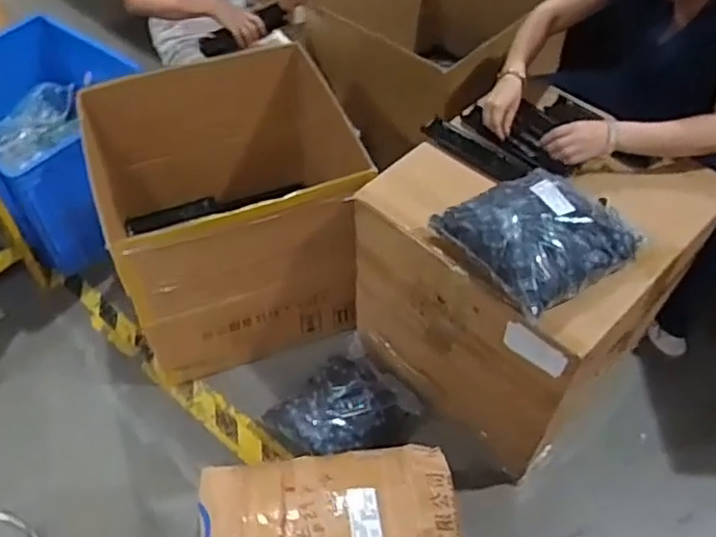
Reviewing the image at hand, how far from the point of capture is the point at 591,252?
1137mm

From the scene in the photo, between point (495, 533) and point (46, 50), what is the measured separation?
72.91 inches

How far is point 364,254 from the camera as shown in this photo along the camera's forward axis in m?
1.388

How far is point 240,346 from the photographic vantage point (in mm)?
1634

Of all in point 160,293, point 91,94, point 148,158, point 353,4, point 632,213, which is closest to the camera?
point 632,213

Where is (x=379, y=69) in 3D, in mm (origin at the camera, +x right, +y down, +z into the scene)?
(54, -507, 1716)

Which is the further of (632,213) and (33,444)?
(33,444)

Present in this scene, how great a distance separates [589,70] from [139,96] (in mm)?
1206

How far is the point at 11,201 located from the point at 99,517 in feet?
2.628

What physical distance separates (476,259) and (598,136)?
34.4 centimetres

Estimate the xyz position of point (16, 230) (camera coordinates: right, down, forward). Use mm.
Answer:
(-857, -95, 1652)

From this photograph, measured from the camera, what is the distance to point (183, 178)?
6.002 ft

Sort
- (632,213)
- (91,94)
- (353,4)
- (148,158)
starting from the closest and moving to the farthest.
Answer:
(632,213) → (91,94) → (148,158) → (353,4)

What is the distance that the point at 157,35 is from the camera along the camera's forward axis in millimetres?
1940

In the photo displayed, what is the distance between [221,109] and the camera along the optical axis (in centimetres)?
179.1

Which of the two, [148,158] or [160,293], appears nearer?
[160,293]

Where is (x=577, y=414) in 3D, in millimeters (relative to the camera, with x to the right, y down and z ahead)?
(466, 312, 1455)

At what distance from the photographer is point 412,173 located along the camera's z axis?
4.406 ft

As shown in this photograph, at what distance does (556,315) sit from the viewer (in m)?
1.121

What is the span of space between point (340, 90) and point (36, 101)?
93.1cm

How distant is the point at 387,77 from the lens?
5.624ft

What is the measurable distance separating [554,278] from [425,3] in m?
1.428

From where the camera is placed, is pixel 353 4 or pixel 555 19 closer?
pixel 555 19
